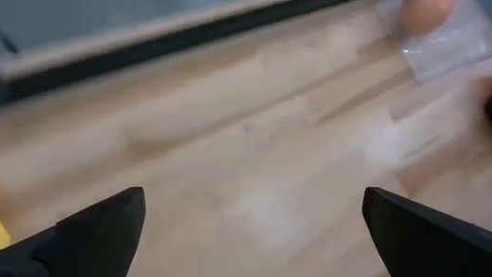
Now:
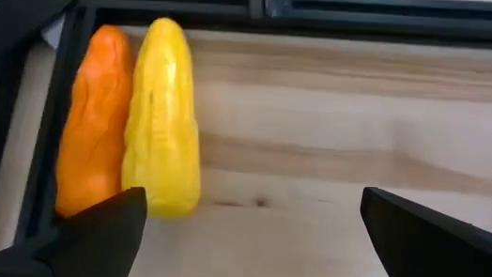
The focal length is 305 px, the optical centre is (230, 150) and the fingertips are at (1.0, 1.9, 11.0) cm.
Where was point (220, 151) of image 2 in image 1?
[18, 200]
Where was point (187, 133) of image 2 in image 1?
out of view
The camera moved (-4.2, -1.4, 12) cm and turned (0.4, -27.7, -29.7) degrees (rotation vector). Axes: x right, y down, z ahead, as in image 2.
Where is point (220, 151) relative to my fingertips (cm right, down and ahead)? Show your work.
Match in image 1: (18, 200)
Lens distortion: small, but there's too little parallax to triangulate reliably
Estimated depth ≈ 19.5 cm
Right of the camera = (x - centre x) * depth / focal length = (220 - 230) * 19.5 / 305 = -0.6 cm
Down from the camera = (y - centre y) * depth / focal length = (151 - 150) * 19.5 / 305 = 0.1 cm
From the fingertips = (right, down, depth) - fingertips = (-0.6, 0.1, 19.5) - (1.0, 1.9, 11.0) = (-1.6, -1.8, 8.5) cm
Would closing now pinch that exact spot? no
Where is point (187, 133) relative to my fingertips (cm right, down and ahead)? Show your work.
Match in image 1: out of view, so can't triangulate
Estimated depth ≈ 16.3 cm
Right of the camera = (x - centre x) * depth / focal length = (187 - 230) * 16.3 / 305 = -2.3 cm
Down from the camera = (y - centre y) * depth / focal length = (133 - 150) * 16.3 / 305 = -0.9 cm
From the fingertips = (right, down, depth) - fingertips = (-2.3, -0.9, 16.3) - (1.0, 1.9, 11.0) = (-3.3, -2.8, 5.3) cm
Would closing now pinch that exact spot? no
